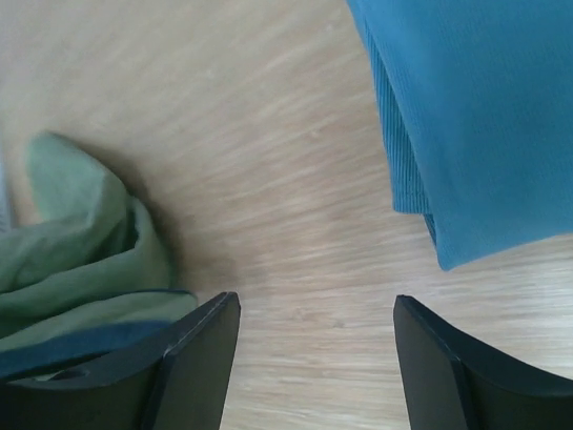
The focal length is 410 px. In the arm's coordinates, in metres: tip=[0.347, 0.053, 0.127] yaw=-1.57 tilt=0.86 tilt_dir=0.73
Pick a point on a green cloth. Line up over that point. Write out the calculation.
Green cloth: pixel (59, 278)
Spot straight below the gripper: (429, 245)
Offset right in the image: about -0.222 m
Offset up in the image: about -0.037 m
Image right, in the arm's axes = (cos(yaw), sin(yaw)) = (cos(-1.57), sin(-1.57)) = (0.001, -1.000)
Image up, in the arm's axes = (-sin(yaw), cos(yaw)) = (1.000, 0.001)
Move = offset right * image right + offset up * image up = -0.222 * (0.001, -1.000) + (-0.037) * (1.000, 0.001) = (-0.037, 0.222) m
Goal = tip + move = (0.347, 0.053) + (-0.037, 0.222) = (0.310, 0.275) m
Length of the move = sqrt((-0.037)^2 + 0.222^2) = 0.225 m
Lined up to begin with (within 0.02 m)? 0.225 >= 0.02, so no
